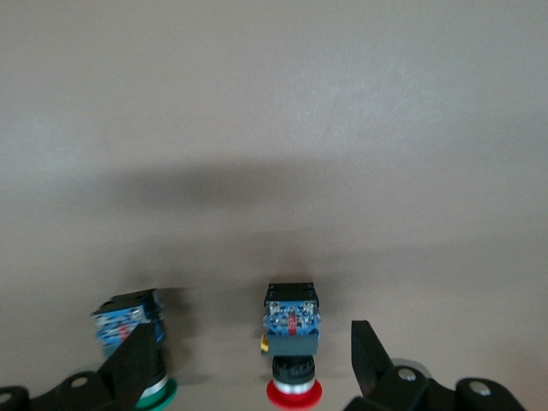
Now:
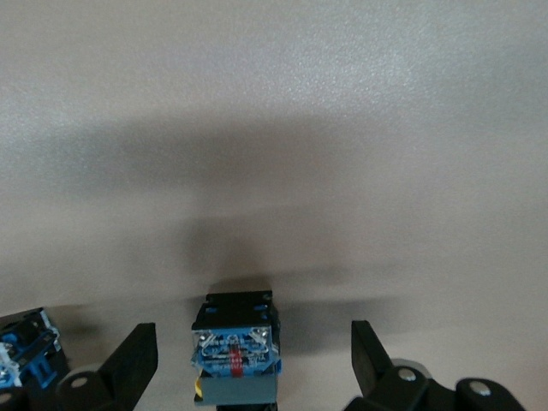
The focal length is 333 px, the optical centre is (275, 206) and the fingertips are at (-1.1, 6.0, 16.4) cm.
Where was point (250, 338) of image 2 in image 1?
[303, 308]
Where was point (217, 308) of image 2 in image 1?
[278, 291]
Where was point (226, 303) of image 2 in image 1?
[284, 288]
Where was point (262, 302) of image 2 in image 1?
[308, 289]
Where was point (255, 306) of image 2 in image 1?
[304, 290]
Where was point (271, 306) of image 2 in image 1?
[314, 290]
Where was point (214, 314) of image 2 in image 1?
[277, 293]
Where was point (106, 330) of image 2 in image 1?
[196, 307]
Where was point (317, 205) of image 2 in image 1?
[348, 215]
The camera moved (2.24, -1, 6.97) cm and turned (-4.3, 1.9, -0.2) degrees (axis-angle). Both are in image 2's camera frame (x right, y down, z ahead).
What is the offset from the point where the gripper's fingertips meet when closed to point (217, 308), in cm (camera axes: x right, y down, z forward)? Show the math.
Same point in image 1: (278, 291)
Lens distortion: small
Without the rotation = (278, 291) rotated by (4.3, -1.9, 0.2) degrees = (267, 265)
Shift in x = 267 − 217 = 50 px
Pixels from centre = 267 − 275 = -8 px
Depth = (focal length × move right − pixels from centre × move ahead) ÷ shift = (333 × 2.24 − (-8) × 6.97) ÷ 50 = (745.92 − (-55.76)) ÷ 50 = 801.68 ÷ 50 = 16.0 cm
Right of the camera = (x − centre x) × depth ÷ focal length = (217 − 275) × 16.0 ÷ 333 = -2.8 cm
Down from the camera = (y − centre y) × depth ÷ focal length = (308 − 206) × 16.0 ÷ 333 = 4.9 cm
From the fingertips = (right, down, depth) − fingertips = (-2.8, 4.9, 16.0) − (-1.1, 6.0, 16.4) = (-1.7, -1.1, -0.4) cm
Between the fingers? maybe
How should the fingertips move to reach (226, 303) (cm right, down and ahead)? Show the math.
Same point in image 1: (284, 288)
Lens distortion: small
Without the rotation = (284, 288) rotated by (4.3, -1.9, 0.2) degrees = (273, 262)
Shift in x = 273 − 226 = 47 px
Pixels from centre = 273 − 275 = -2 px
Depth = (focal length × move right − pixels from centre × move ahead) ÷ shift = (333 × 2.24 − (-2) × 6.97) ÷ 47 = (745.92 − (-13.94)) ÷ 47 = 759.86 ÷ 47 = 16.2 cm
Right of the camera = (x − centre x) × depth ÷ focal length = (226 − 275) × 16.2 ÷ 333 = -2.4 cm
Down from the camera = (y − centre y) × depth ÷ focal length = (303 − 206) × 16.2 ÷ 333 = 4.7 cm
From the fingertips = (right, down, depth) − fingertips = (-2.4, 4.7, 16.2) − (-1.1, 6.0, 16.4) = (-1.3, -1.3, -0.2) cm
Between the fingers? maybe
